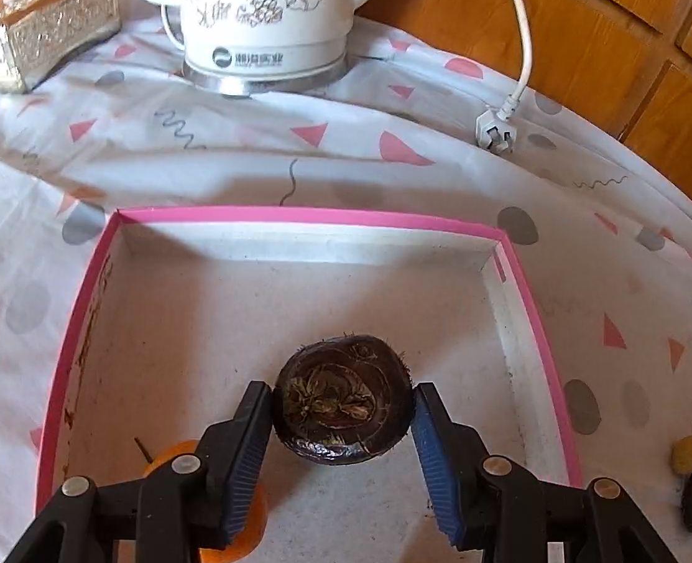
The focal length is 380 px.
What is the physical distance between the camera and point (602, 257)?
228 mm

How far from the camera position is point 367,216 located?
169mm

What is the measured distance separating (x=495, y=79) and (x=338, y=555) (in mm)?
384

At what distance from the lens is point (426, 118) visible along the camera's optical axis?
0.283m

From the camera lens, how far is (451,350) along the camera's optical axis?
16.5 centimetres

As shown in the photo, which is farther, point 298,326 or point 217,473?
point 298,326

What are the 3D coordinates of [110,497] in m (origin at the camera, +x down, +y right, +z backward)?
(0.045, -0.049, -0.060)

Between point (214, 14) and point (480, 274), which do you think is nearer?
point (480, 274)

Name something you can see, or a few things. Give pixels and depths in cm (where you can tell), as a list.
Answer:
- pink-rimmed box (304, 216): 16.5 cm
- dark water chestnut (344, 399)
- orange (251, 534)

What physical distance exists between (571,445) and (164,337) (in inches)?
6.68

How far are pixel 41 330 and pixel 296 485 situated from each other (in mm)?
138

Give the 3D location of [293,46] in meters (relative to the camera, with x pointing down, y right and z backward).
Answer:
(-0.177, -0.039, -0.247)

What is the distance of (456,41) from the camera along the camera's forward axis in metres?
0.322

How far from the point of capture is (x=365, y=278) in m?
0.179

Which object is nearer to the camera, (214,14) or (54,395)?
(54,395)

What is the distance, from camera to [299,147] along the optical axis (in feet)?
0.752

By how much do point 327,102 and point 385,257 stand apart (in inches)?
5.43

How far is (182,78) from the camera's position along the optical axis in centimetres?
27.5
